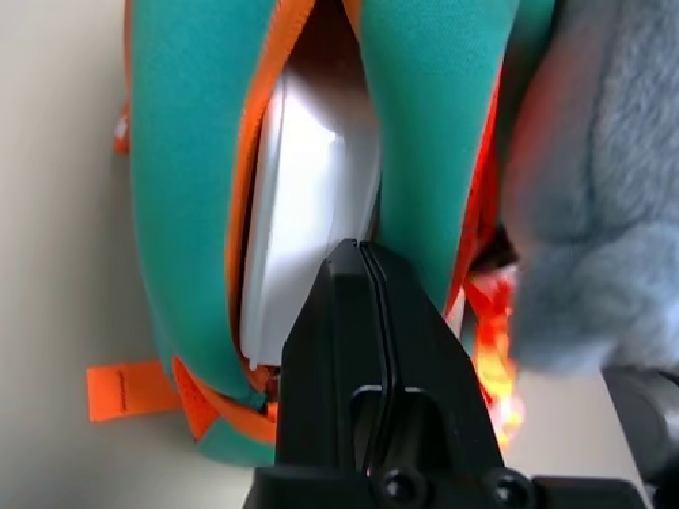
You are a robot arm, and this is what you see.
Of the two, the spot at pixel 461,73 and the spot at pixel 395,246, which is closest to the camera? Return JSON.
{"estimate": "spot at pixel 461,73"}

